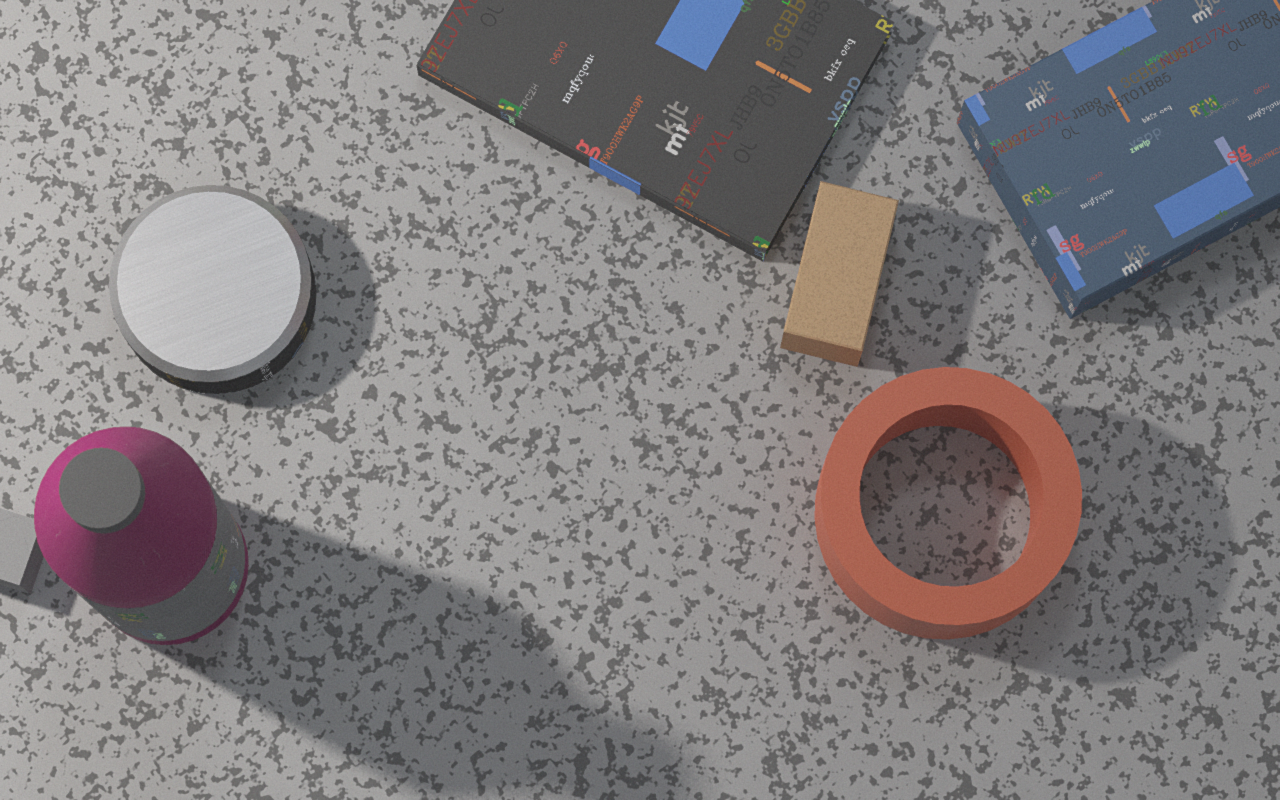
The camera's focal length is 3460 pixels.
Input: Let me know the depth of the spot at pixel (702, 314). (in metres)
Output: 1.49 metres
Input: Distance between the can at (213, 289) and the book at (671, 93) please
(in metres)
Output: 0.21 metres
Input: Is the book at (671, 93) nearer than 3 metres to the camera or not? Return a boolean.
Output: True
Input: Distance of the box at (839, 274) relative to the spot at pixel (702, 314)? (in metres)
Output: 0.07 metres
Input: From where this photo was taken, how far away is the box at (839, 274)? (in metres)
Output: 1.45 metres
